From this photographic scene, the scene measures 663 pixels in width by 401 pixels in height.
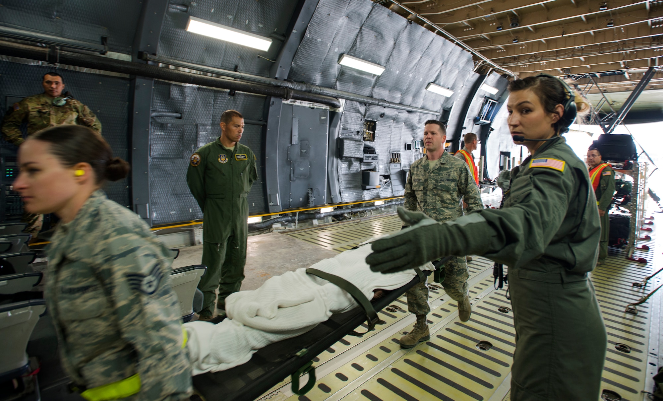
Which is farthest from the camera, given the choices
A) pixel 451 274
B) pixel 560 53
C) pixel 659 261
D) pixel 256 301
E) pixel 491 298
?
pixel 560 53

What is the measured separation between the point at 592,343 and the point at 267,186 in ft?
18.1

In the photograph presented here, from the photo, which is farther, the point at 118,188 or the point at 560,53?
the point at 560,53

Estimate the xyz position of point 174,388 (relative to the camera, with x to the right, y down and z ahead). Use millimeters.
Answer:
(-565, 677, 1071)

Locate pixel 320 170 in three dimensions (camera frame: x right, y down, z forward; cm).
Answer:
(-26, -73, 714)

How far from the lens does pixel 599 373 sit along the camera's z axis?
1.33m

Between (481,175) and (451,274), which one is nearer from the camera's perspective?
(451,274)

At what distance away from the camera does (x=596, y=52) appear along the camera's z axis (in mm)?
9016

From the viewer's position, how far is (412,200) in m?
3.52

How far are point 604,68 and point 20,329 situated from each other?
15890mm

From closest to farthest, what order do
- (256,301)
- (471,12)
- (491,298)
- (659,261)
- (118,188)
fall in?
1. (256,301)
2. (491,298)
3. (118,188)
4. (659,261)
5. (471,12)

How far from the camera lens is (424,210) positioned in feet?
10.9

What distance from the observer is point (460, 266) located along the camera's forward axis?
122 inches

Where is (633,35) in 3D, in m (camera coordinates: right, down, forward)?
(7.86, -4.28, 7.73)

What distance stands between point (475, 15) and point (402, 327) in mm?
7818

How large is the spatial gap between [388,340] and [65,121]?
4.59 metres

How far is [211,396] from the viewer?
4.22ft

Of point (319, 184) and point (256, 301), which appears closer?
point (256, 301)

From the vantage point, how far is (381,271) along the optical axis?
963mm

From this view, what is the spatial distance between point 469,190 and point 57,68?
532 centimetres

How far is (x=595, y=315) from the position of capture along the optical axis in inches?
52.7

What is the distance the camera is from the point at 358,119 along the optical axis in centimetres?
783

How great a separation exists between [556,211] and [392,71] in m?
7.62
